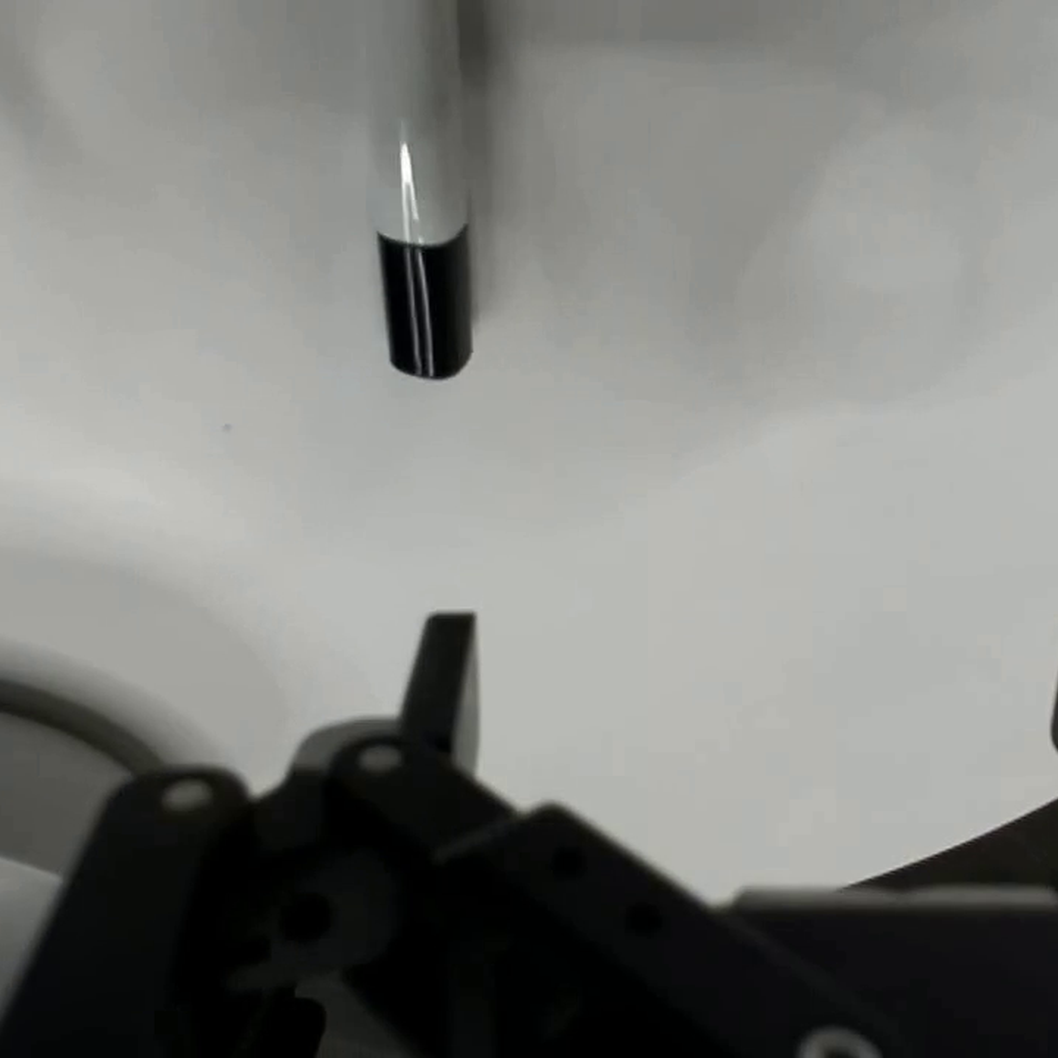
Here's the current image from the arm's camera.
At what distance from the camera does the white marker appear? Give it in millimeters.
229 mm
